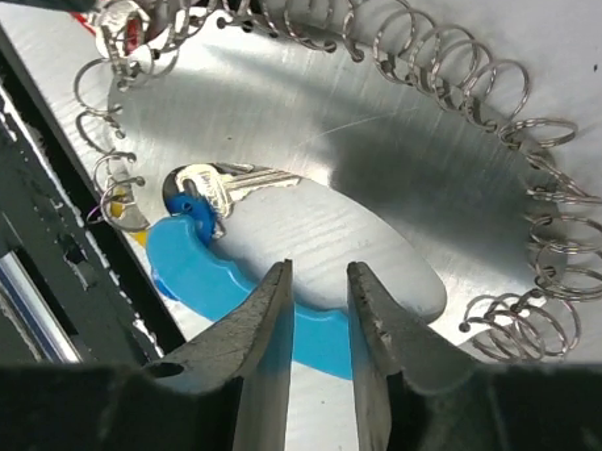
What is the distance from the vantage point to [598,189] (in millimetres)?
157

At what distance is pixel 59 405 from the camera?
0.111ft

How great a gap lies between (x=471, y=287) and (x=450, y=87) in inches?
2.79

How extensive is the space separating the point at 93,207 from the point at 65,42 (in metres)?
0.068

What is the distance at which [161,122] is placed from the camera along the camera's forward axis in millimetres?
201

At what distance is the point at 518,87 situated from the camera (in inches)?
6.09

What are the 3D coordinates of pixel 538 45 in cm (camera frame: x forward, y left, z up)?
(14.9, -7.1, 5.4)

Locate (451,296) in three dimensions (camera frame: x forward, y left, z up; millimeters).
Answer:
(185, -55, -26)

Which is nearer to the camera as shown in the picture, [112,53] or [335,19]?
[335,19]

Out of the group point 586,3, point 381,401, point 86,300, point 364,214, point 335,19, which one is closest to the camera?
point 381,401

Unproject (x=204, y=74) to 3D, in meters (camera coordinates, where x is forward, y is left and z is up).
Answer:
(0.188, 0.035, 0.055)

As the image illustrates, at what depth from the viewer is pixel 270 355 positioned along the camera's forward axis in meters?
0.087

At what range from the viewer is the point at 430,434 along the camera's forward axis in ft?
0.159

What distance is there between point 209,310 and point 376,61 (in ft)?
0.389

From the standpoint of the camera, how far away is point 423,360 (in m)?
0.078

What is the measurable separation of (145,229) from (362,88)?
10.9 cm

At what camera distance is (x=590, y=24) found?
0.469 ft

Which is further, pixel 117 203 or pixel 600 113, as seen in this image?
pixel 117 203

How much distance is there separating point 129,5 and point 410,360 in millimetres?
168

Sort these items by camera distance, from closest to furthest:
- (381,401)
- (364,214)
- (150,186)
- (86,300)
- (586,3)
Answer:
(381,401) → (586,3) → (364,214) → (150,186) → (86,300)

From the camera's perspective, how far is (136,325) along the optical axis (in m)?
0.239

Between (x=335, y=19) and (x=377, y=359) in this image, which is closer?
(x=377, y=359)

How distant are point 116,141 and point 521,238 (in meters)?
0.160
